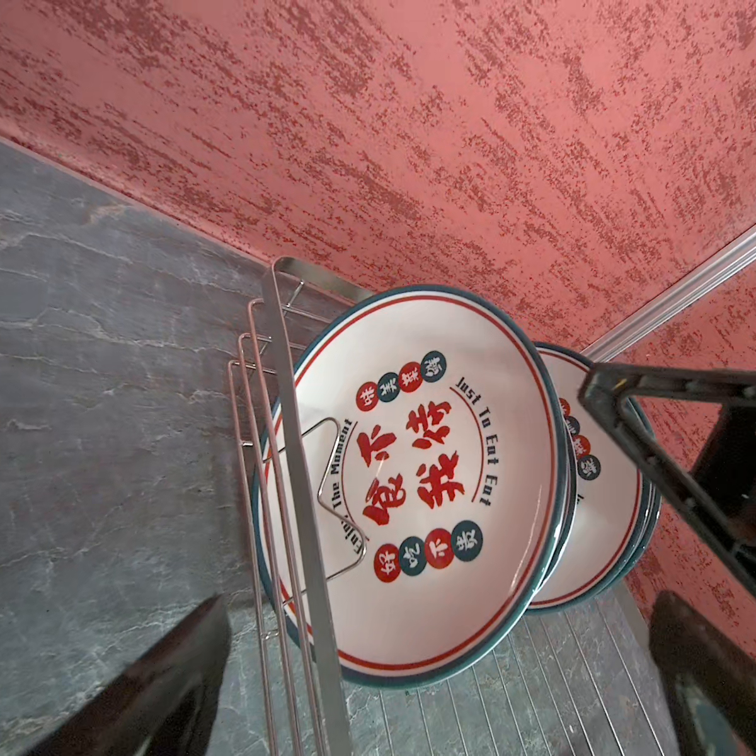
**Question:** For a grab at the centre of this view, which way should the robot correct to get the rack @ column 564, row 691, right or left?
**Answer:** right

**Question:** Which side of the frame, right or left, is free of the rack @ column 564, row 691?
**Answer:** left

